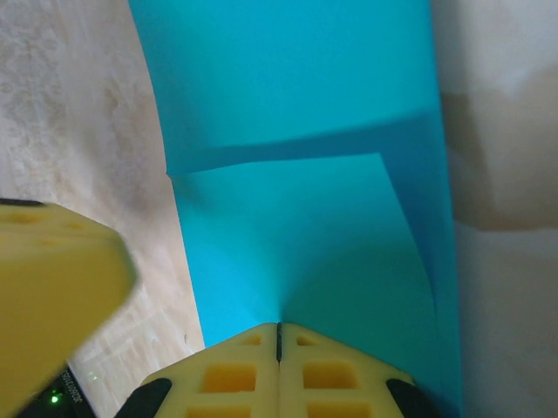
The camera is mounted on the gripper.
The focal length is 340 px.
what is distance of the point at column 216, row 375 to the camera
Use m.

0.070 metres

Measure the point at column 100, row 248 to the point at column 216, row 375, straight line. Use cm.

3.7 centimetres

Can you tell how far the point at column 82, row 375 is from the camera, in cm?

29.3 centimetres

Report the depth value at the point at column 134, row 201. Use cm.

14.6 centimetres

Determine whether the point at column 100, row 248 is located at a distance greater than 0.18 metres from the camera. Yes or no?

No

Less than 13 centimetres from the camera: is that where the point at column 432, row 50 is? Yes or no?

Yes

